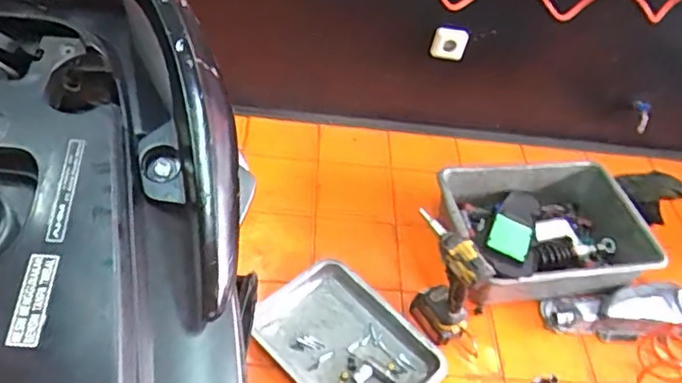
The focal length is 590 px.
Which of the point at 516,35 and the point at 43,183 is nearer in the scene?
the point at 43,183

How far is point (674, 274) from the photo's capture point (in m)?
1.42

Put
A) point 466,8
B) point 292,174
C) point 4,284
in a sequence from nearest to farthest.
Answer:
1. point 4,284
2. point 466,8
3. point 292,174

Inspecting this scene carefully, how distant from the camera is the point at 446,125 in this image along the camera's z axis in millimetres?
1685

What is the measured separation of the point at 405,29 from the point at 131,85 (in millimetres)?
1061

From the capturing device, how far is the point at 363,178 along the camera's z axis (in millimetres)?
1498

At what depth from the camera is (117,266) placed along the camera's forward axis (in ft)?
1.18

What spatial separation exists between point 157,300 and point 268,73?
1371mm

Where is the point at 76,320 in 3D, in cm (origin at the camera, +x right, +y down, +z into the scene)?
(-15.3, 7.5, 34.4)

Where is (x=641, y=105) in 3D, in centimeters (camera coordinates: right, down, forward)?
(77.3, -22.2, 153.1)

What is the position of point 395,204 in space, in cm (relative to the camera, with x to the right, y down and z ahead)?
(13.2, 3.1, 144.8)

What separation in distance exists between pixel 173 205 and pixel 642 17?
1264mm

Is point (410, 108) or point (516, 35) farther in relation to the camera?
point (410, 108)

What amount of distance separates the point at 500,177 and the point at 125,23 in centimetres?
108.0

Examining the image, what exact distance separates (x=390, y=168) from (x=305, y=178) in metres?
0.22

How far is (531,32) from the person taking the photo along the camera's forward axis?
1.39 metres

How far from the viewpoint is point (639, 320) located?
124.5cm

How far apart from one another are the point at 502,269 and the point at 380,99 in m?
0.69

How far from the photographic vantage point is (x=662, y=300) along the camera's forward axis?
1277 millimetres

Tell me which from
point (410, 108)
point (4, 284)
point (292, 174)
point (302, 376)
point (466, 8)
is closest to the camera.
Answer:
point (4, 284)

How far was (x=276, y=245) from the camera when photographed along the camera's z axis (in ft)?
4.53

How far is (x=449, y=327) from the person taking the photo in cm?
119.5

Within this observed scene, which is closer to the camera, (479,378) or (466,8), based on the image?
(479,378)
